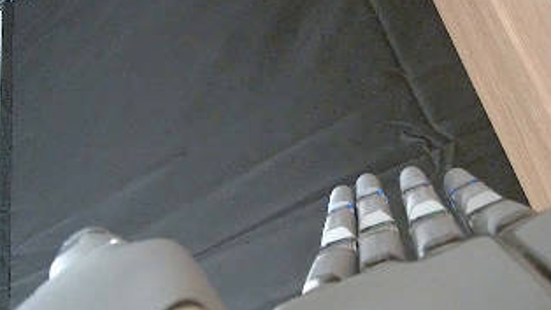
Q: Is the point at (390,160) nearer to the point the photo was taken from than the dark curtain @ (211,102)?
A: Yes
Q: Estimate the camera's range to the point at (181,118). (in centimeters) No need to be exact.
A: 71 cm
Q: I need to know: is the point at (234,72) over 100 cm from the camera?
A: No
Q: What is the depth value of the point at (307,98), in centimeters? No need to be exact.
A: 62 cm
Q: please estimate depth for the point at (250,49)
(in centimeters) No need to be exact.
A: 70 cm
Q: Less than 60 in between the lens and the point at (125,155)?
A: Yes
